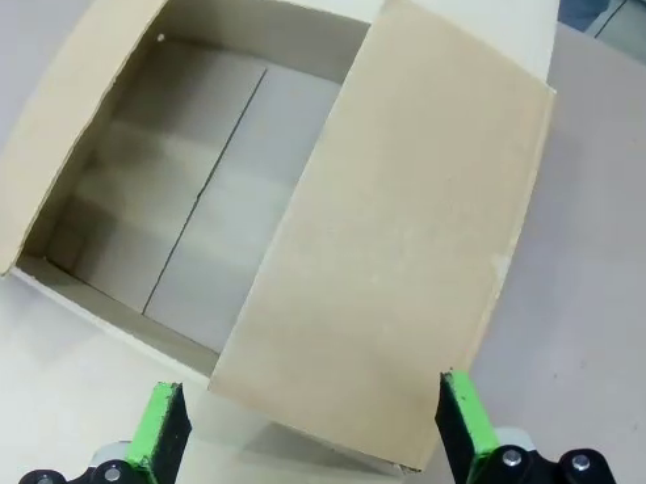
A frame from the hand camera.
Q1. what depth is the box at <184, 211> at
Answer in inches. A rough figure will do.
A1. 15

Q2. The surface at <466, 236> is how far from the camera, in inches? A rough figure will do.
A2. 10

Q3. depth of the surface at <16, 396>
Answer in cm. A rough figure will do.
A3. 23

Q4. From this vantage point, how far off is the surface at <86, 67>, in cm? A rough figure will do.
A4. 27

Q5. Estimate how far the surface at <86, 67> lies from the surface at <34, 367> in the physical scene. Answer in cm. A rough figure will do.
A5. 19

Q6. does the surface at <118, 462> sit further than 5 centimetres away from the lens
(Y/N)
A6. Y

